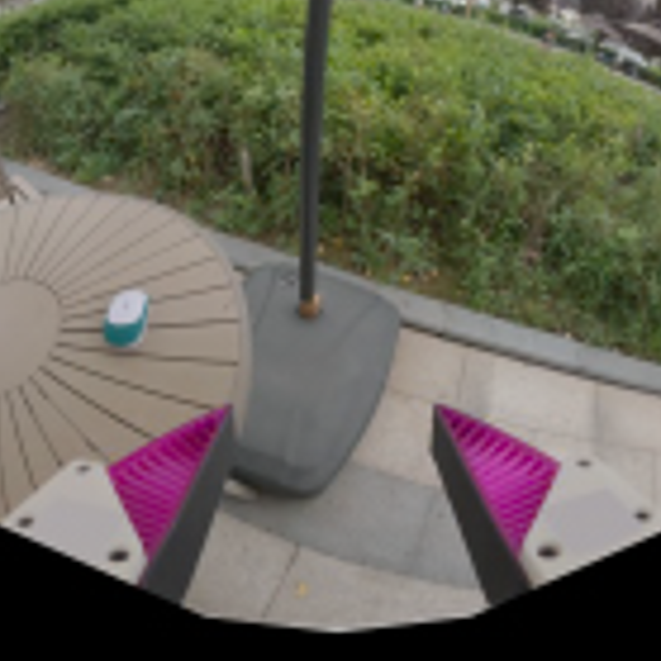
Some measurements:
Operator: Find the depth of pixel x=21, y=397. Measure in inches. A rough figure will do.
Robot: I'd say 16 in.
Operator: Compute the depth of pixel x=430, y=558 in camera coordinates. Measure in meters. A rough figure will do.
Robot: Maybe 1.00 m.
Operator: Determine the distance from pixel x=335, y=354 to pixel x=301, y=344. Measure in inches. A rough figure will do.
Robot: Roughly 4 in in a straight line.
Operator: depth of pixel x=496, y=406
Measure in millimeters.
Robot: About 1402 mm from the camera.
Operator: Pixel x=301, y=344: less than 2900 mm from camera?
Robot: yes
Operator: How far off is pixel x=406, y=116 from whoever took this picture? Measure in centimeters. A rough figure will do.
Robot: I'd say 143 cm.
